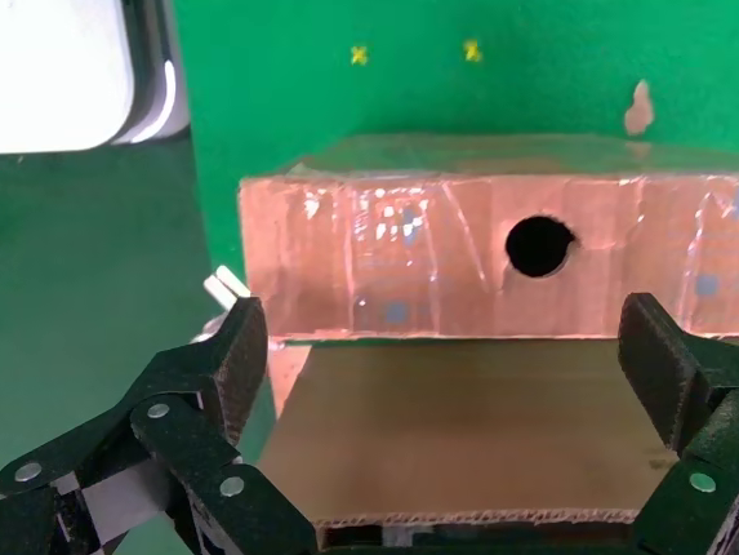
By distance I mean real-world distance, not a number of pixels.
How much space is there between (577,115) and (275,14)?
207mm

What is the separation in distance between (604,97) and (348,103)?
0.17 metres

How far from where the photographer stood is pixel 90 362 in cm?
47.9

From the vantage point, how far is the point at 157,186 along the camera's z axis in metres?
0.43

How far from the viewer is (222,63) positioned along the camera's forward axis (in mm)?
384

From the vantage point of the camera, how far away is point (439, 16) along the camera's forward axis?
35.5cm

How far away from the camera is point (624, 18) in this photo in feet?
1.11

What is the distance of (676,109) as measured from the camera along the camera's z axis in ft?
1.14

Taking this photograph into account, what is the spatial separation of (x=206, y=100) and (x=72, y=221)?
0.15m

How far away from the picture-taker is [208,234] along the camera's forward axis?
0.42m

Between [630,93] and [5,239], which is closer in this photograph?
[630,93]

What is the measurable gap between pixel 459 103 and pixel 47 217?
0.32 m

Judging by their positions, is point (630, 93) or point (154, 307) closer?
point (630, 93)

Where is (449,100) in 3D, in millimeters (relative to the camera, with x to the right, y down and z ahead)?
(53, -117, 369)

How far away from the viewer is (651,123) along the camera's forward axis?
35.2cm

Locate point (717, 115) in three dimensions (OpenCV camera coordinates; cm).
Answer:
(22.3, -10.4, 34.4)

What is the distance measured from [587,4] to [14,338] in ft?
1.65

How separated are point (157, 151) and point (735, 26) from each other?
0.39 meters

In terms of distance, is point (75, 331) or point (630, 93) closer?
point (630, 93)

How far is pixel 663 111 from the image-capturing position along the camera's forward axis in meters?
0.35

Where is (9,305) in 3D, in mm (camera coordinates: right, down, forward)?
(-292, 23, 476)
